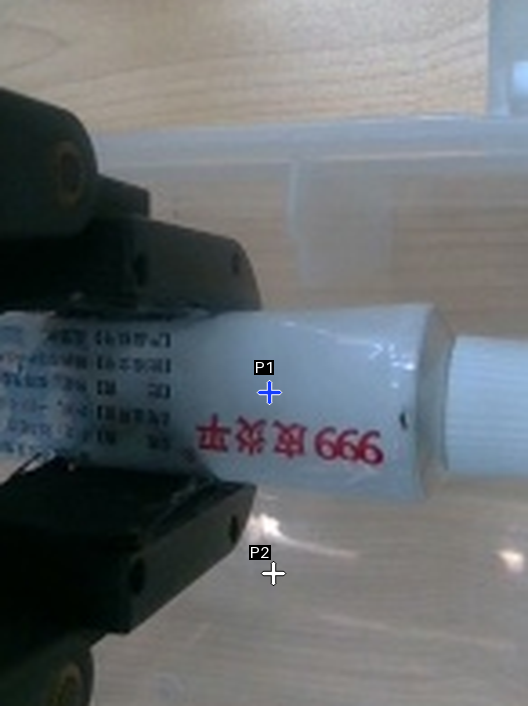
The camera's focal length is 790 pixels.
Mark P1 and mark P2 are sixteen centimetres apart.
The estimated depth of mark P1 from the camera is nine centimetres.
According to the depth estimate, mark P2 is twenty-three centimetres from the camera.
